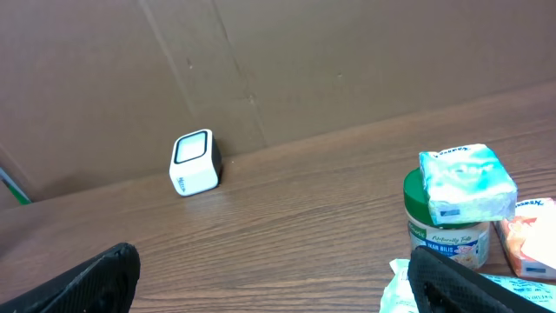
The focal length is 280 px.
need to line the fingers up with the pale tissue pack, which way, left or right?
From what I can see, right.
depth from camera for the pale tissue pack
The camera is 19.9 centimeters from the pale tissue pack.
